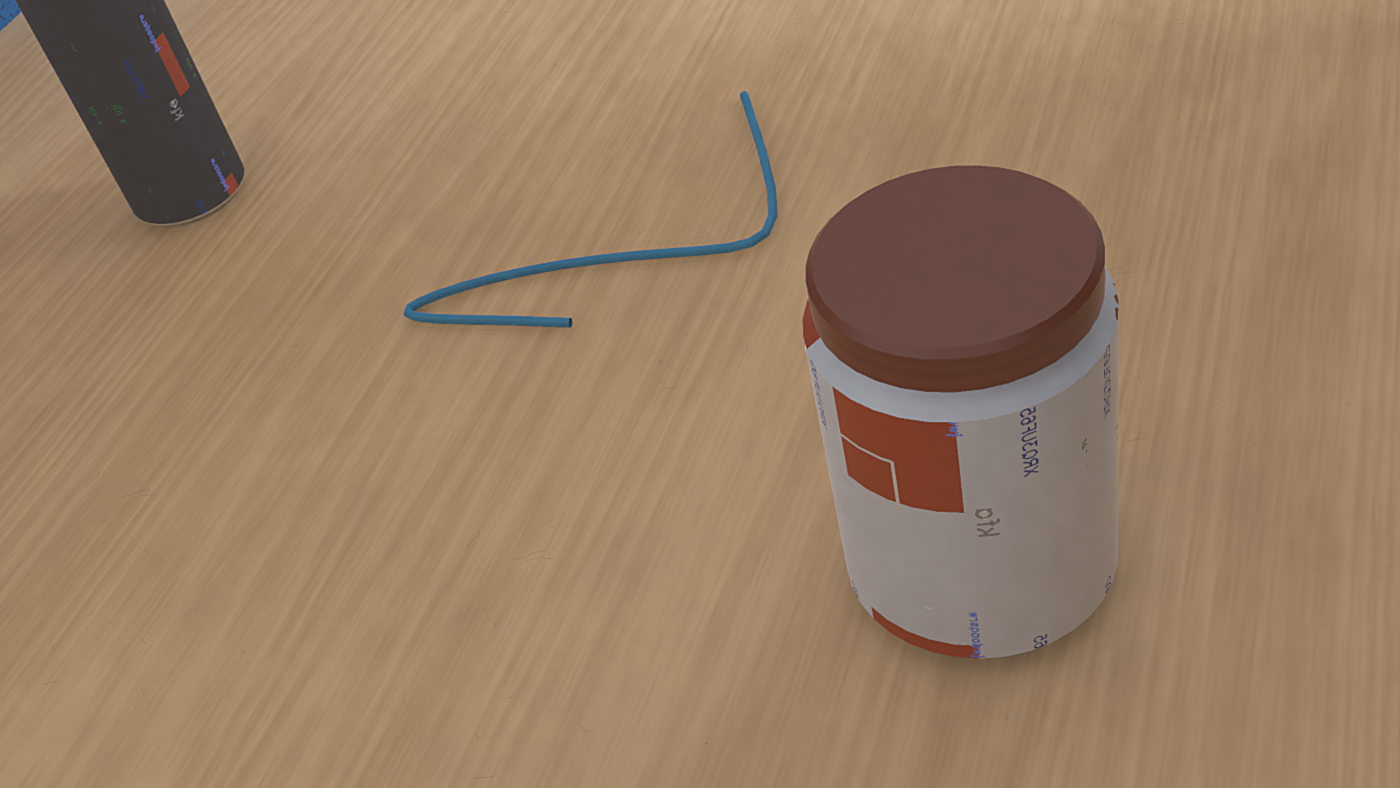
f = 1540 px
Operator: In this picture, how far from the camera is the point at (1067, 628) (inches)?
Robot: 17.3 in
Operator: What's the distance between the jar at (969, 406) and the point at (138, 140) (inches)?
Robot: 16.8 in
Operator: Between the point at (1040, 393) and the point at (1067, 628), how far is it (inches)?
Robot: 3.8 in
Operator: Range to the jar at (969, 406) (inches)?
Robot: 14.7 in
Operator: How far does the point at (305, 232) lie from the point of view of this shot (inches)?
Robot: 26.3 in
Operator: I'd like to know which is nearer the camera: the point at (968, 642) or the point at (1040, 393).
Robot: The point at (1040, 393)
Operator: Say which is more distant from the camera: the point at (75, 122) or the point at (938, 518).
Robot: The point at (75, 122)
